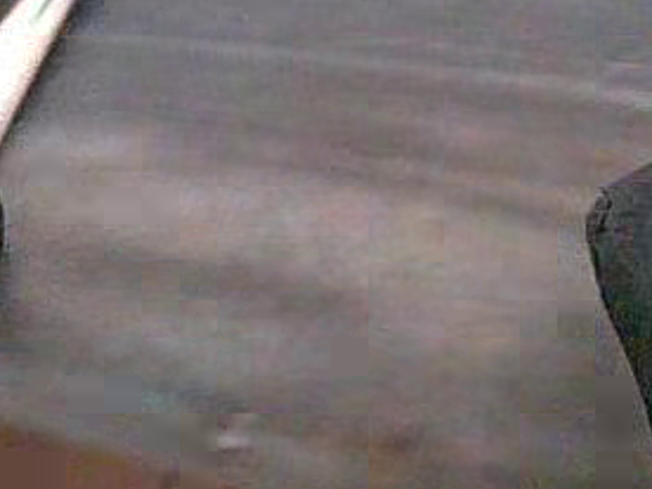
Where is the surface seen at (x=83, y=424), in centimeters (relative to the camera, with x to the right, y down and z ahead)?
(-2.5, 1.8, 9.7)

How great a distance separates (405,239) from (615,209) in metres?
0.02

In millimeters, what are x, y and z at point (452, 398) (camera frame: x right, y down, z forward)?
(12, 15, 100)

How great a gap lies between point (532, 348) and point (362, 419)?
1.9 cm

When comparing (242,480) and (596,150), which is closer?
(242,480)

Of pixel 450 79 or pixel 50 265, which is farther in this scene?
pixel 450 79

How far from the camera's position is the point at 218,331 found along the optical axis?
100 millimetres

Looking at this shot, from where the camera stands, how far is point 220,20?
0.12 meters

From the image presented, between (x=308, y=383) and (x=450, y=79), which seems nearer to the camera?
(x=308, y=383)

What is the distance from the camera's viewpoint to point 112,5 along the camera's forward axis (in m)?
0.12

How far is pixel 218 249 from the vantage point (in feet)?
0.34

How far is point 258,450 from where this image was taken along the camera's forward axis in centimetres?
9.9

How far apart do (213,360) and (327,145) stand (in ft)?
0.10

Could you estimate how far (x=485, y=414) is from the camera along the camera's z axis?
0.10m

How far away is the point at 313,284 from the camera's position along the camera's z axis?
0.10m

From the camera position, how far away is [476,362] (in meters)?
0.10

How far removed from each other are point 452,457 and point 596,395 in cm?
1.6

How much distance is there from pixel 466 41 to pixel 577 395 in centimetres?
4.9

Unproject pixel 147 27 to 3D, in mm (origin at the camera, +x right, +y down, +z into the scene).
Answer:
(-23, -28, 117)

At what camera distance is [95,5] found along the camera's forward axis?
0.12 meters

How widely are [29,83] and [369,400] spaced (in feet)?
0.18
